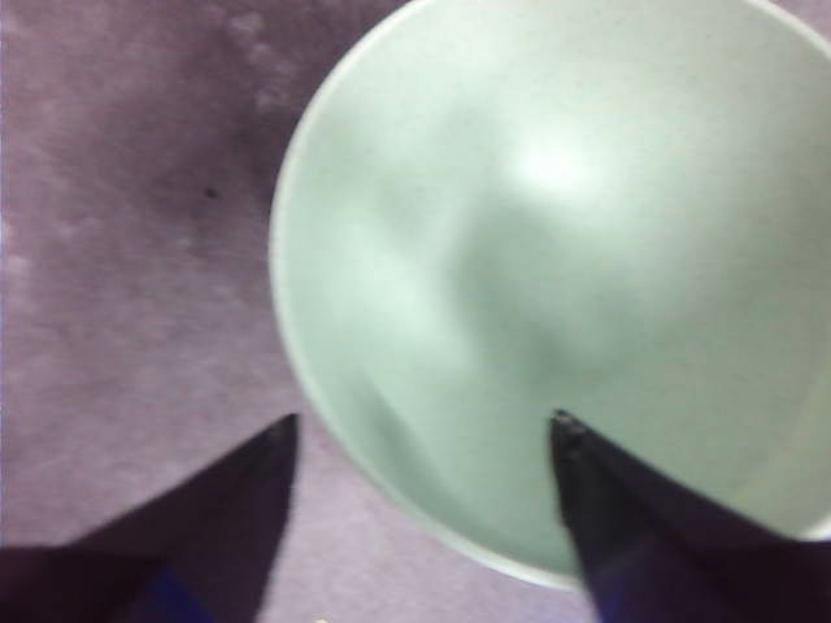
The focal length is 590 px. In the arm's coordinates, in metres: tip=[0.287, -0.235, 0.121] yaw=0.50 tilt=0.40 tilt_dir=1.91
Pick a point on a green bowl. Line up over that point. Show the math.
Green bowl: pixel (558, 260)
Going straight down, the gripper lands at: (415, 407)
Gap right in the picture ≈ 0.055 m
Gap up in the picture ≈ 0.049 m
Picture right, in the arm's axes = (cos(yaw), sin(yaw)) = (cos(0.50), sin(0.50)) = (0.878, 0.479)
Picture up, in the arm's axes = (-sin(yaw), cos(yaw)) = (-0.479, 0.878)
Move = gap right * picture right + gap up * picture up = 0.055 * (0.878, 0.479) + 0.049 * (-0.479, 0.878) = (0.025, 0.069) m
Target = tip + move = (0.287, -0.235) + (0.025, 0.069) = (0.312, -0.166) m
Distance to move = sqrt(0.025^2 + 0.069^2) = 0.073 m
Lined up to begin with (within 0.02 m)? 0.073 >= 0.02, so no
